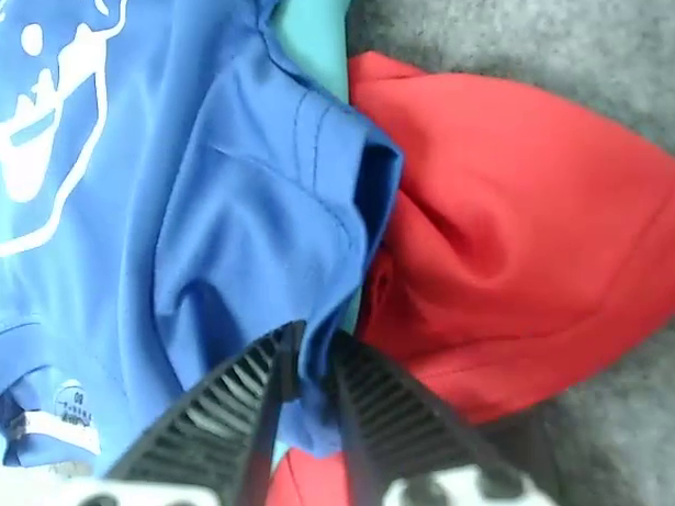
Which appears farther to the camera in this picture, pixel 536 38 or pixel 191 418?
pixel 536 38

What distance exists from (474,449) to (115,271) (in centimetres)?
12.3

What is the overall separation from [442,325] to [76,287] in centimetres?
12.7

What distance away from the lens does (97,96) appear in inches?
6.54

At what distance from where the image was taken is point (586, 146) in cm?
10.8

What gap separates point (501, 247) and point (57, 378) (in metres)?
0.180

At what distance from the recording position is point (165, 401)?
0.405 feet

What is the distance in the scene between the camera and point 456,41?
0.493ft

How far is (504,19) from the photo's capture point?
0.144 m

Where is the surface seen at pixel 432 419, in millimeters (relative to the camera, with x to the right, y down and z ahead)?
(18, 31, 91)

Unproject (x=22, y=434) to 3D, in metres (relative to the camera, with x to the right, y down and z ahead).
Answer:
(-0.142, 0.082, 0.224)

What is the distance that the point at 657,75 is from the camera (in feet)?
0.414

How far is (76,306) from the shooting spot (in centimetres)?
17.4

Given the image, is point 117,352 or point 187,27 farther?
point 117,352

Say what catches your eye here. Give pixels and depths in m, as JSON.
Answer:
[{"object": "blue shirt", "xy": [210, 207], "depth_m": 0.120}, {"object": "red shirt", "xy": [505, 239], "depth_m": 0.105}]

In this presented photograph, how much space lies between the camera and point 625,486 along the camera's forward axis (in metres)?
0.128

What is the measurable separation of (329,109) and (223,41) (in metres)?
0.039

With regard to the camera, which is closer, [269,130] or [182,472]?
[182,472]
